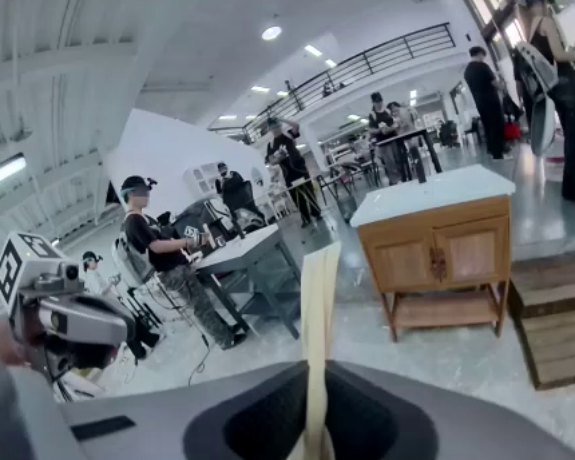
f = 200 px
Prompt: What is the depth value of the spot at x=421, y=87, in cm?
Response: 402.4 cm

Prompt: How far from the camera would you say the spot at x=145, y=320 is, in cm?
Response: 257.0 cm

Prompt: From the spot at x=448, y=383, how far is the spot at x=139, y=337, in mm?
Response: 3531 mm

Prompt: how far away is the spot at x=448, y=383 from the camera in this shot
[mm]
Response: 569 mm

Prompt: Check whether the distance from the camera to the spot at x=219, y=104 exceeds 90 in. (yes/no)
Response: yes

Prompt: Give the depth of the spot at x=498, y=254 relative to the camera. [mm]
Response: 483 mm

